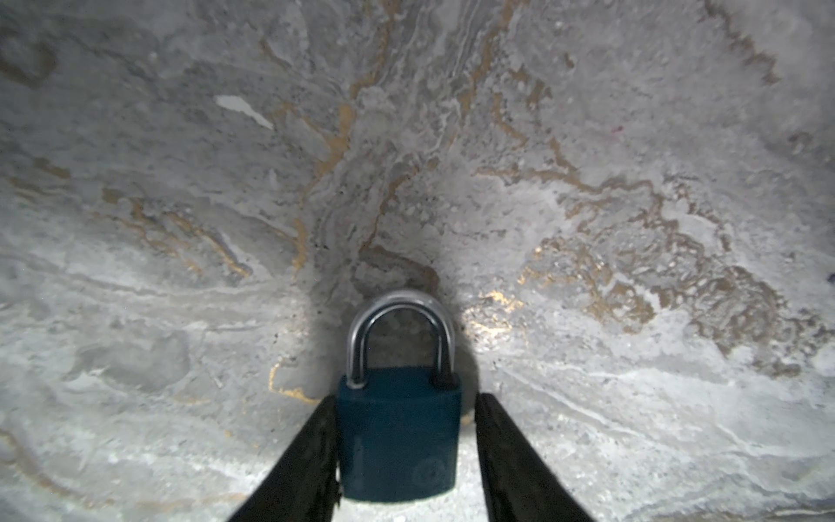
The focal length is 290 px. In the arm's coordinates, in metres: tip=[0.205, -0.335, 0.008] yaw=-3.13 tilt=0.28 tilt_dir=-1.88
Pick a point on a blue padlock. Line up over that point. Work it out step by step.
Blue padlock: pixel (397, 443)
Spot straight below the gripper: (408, 413)
Gap right in the picture ≈ -0.004 m
Gap up in the picture ≈ 0.000 m
Picture right, in the arm's axes = (cos(yaw), sin(yaw)) = (cos(-3.13), sin(-3.13)) = (-1.000, -0.012)
Picture up, in the arm's axes = (-sin(yaw), cos(yaw)) = (0.012, -1.000)
Move = gap right * picture right + gap up * picture up = -0.004 * (-1.000, -0.012) + 0.000 * (0.012, -1.000) = (0.004, 0.000) m
New position = tip + move = (0.205, -0.335) + (0.004, 0.000) = (0.209, -0.335) m
Distance to move = sqrt(0.004^2 + 0.000^2) = 0.004 m
Already lined up (within 0.02 m)? 0.004 < 0.02, so yes
